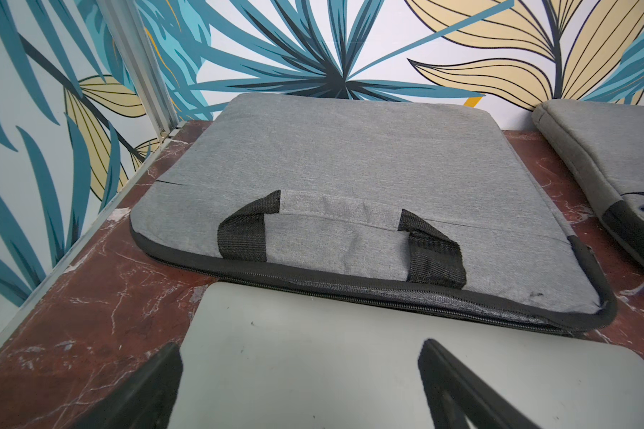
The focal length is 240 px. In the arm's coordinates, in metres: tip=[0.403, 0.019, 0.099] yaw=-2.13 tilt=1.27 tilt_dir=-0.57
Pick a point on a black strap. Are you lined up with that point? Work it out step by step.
Black strap: at (435, 267)
Going straight down, the gripper lands at: (297, 397)
Offset right in the picture ≈ 0.098 m
Offset up in the picture ≈ 0.065 m
Picture right, in the arm's axes = (cos(yaw), sin(yaw)) = (cos(-2.13), sin(-2.13)) = (-0.531, -0.848)
Picture up, in the arm's axes = (-sin(yaw), cos(yaw)) = (0.848, -0.531)
Move = offset right · picture right + offset up · picture up = 0.098 · (-0.531, -0.848) + 0.065 · (0.848, -0.531) = (0.003, -0.118) m
Goal = tip + move = (0.403, 0.019) + (0.003, -0.118) = (0.406, -0.099) m
Distance to move = √(0.003² + (-0.118)²) = 0.118 m
Lined up (within 0.02 m)? 0.118 ≥ 0.02, so no
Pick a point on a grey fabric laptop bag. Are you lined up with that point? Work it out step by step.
Grey fabric laptop bag: at (373, 203)
Going straight down, the gripper lands at: (297, 397)
Offset right in the picture ≈ 0.064 m
Offset up in the picture ≈ 0.119 m
Picture right, in the arm's axes = (cos(yaw), sin(yaw)) = (cos(-2.13), sin(-2.13)) = (-0.531, -0.848)
Picture up, in the arm's axes = (-sin(yaw), cos(yaw)) = (0.848, -0.531)
Move = offset right · picture right + offset up · picture up = 0.064 · (-0.531, -0.848) + 0.119 · (0.848, -0.531) = (0.067, -0.117) m
Goal = tip + move = (0.403, 0.019) + (0.067, -0.117) = (0.470, -0.098) m
Distance to move = √(0.067² + (-0.117)²) = 0.135 m
Lined up (within 0.02 m)? 0.135 ≥ 0.02, so no
